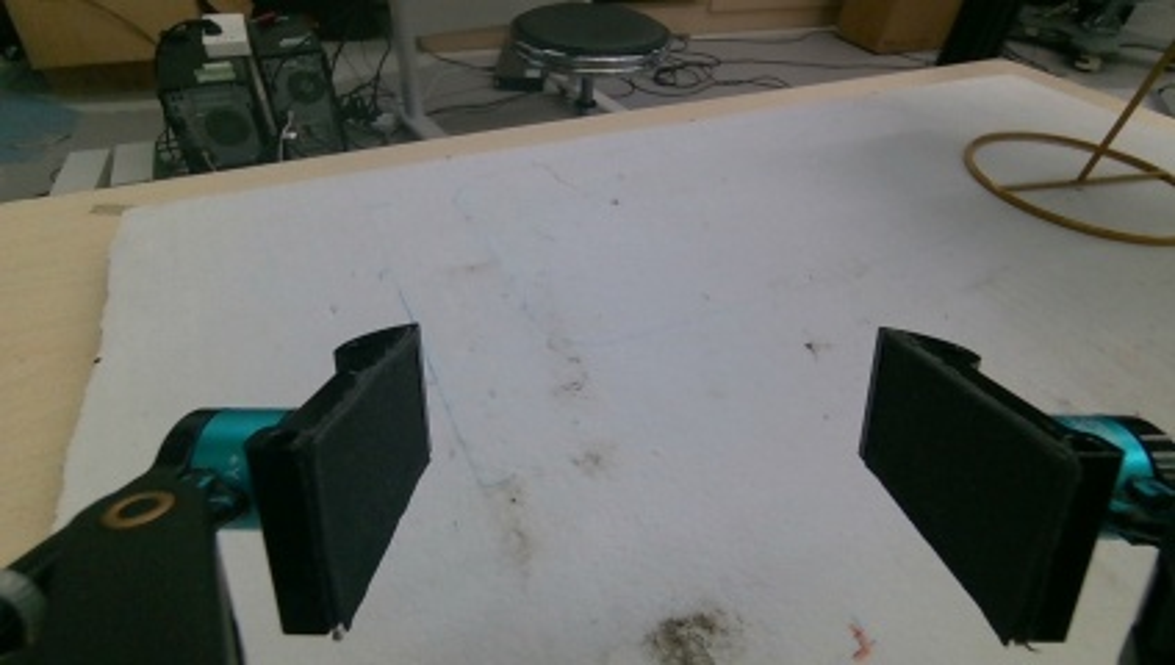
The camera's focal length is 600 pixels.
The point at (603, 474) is 0 cm above the tabletop.
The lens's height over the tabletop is 20 cm.
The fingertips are 12 cm off the tabletop.
